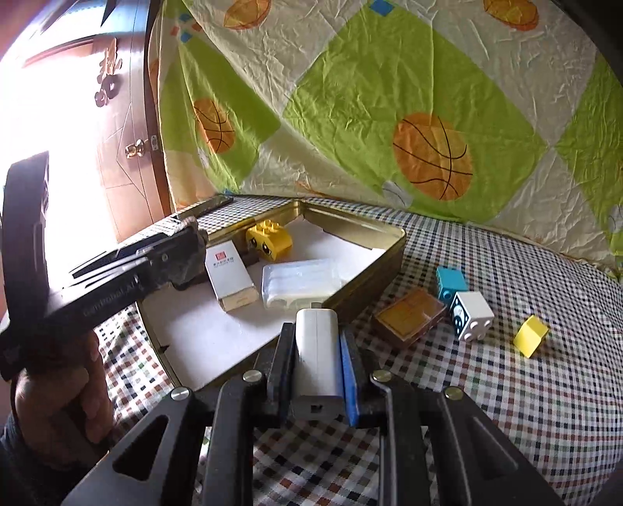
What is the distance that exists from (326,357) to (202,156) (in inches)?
26.50

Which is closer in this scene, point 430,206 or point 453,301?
point 453,301

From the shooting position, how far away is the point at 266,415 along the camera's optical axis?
0.061 meters

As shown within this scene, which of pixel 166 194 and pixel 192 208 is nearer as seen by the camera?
pixel 192 208

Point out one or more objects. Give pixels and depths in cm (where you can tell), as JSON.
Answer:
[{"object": "small yellow block", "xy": [531, 341]}, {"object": "small white carton", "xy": [231, 274], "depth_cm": 24.0}, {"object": "clear plastic case", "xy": [301, 281]}, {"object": "white cube", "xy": [471, 315], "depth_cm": 18.1}, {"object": "blue cube", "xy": [451, 281], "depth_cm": 22.5}, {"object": "brown square box", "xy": [410, 315], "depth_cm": 20.8}]

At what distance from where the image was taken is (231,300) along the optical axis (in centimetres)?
22.8

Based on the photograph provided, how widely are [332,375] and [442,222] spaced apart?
1.452 ft

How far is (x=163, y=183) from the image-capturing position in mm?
666

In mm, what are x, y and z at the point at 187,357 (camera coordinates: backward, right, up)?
(-184, -115, -80)

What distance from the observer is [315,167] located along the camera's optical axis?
49.1 centimetres

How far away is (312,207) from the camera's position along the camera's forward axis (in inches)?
14.91

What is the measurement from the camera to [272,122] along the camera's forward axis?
1.522 ft

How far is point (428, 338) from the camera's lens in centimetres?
20.4

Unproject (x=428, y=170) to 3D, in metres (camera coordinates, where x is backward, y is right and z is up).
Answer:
(-0.373, 0.208, 0.177)

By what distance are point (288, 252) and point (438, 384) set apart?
24.4cm

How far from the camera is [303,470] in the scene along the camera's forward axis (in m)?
0.114

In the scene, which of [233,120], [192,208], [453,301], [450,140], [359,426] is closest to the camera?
[359,426]

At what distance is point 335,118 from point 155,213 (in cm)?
74.1
